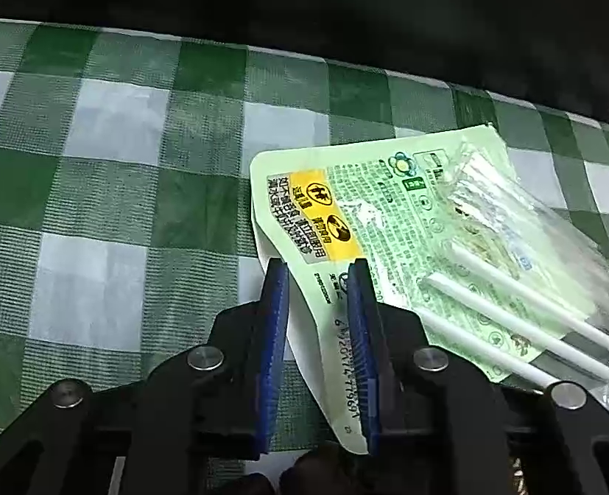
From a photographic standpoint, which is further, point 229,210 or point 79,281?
point 229,210

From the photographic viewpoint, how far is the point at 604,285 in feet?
0.559

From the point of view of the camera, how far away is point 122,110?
0.138 meters

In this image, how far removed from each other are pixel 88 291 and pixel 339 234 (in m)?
0.077

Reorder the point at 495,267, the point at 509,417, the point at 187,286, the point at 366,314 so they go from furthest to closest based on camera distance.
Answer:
the point at 495,267, the point at 187,286, the point at 366,314, the point at 509,417

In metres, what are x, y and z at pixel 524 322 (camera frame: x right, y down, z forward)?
(0.077, 0.029, 0.147)

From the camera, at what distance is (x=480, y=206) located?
0.539 feet

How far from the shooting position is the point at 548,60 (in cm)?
18.3

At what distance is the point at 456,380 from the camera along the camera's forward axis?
0.077m

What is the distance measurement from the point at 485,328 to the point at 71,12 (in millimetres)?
191

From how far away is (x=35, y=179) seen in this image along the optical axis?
12.1 cm

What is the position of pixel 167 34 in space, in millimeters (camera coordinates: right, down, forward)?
(-55, -81, 158)

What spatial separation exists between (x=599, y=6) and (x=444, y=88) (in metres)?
0.087

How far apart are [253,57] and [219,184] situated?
0.058 m

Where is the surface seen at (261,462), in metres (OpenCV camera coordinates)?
(-0.011, 0.058, 0.111)

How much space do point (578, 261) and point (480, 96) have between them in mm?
90

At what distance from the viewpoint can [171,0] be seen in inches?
5.66

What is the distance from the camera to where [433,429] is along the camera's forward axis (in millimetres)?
70

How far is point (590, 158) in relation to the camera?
0.210 metres

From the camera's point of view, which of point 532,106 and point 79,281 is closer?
point 79,281

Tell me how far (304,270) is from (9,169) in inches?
3.84

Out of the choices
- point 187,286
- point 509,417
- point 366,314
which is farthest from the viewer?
point 187,286

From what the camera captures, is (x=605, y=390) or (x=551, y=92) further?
(x=551, y=92)
